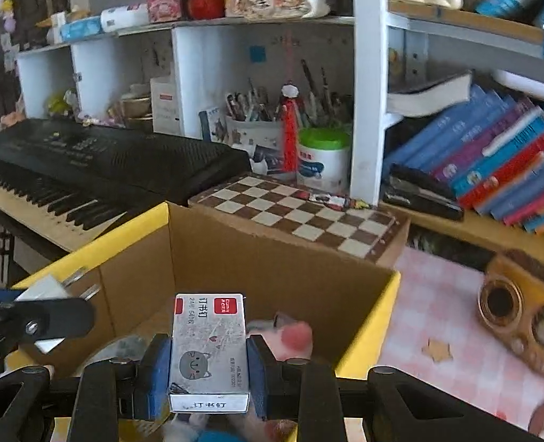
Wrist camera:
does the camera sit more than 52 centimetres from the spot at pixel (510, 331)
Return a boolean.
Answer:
False
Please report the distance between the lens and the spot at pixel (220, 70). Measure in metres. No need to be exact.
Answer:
0.86 metres
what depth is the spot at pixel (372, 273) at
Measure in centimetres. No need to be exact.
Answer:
30 centimetres
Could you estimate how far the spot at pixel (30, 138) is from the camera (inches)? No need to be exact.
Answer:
37 inches
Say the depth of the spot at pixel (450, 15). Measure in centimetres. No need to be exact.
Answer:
42 centimetres
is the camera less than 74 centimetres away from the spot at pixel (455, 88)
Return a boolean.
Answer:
True
